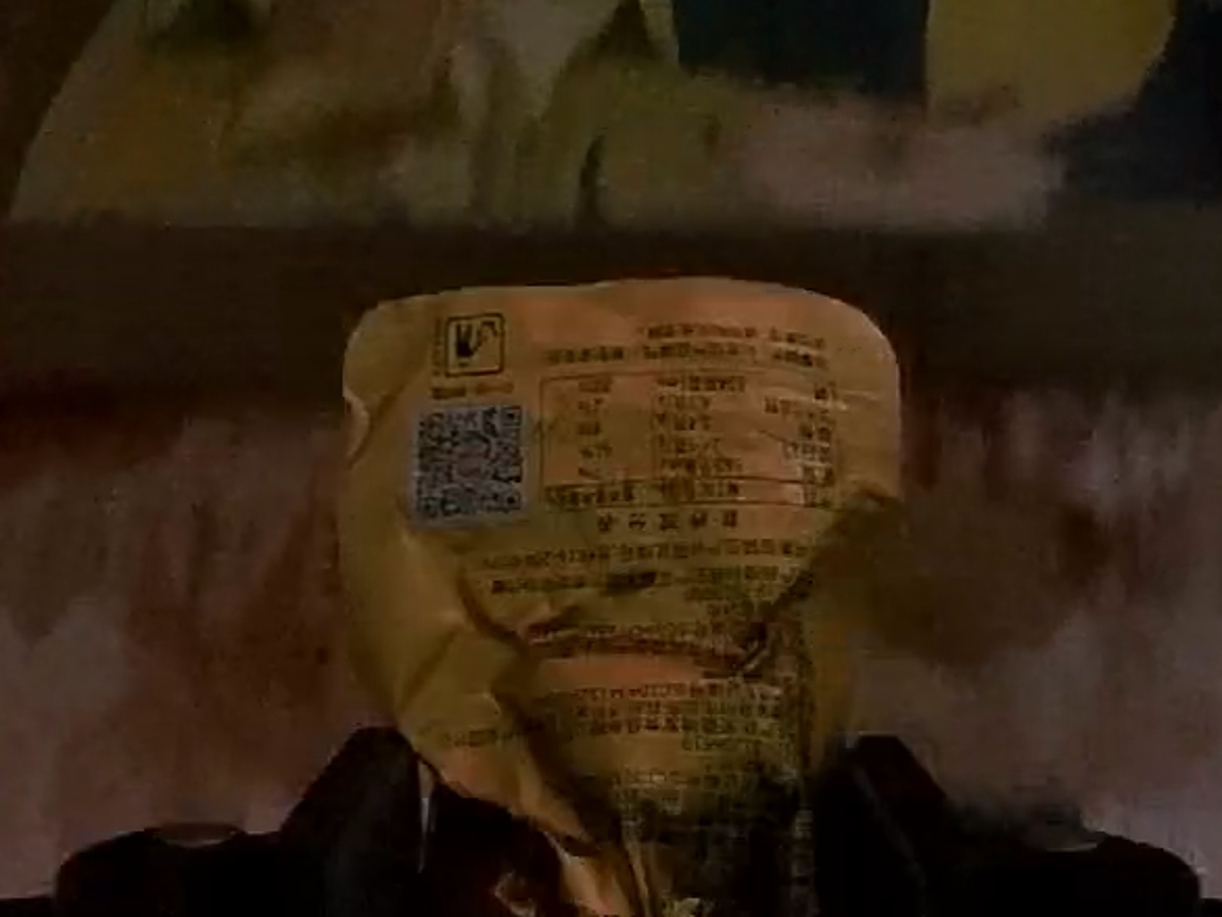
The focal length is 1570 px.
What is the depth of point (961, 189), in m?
0.347
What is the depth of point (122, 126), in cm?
36.9
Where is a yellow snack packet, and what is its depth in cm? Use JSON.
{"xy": [594, 510], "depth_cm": 16.0}
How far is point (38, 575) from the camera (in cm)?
28.9
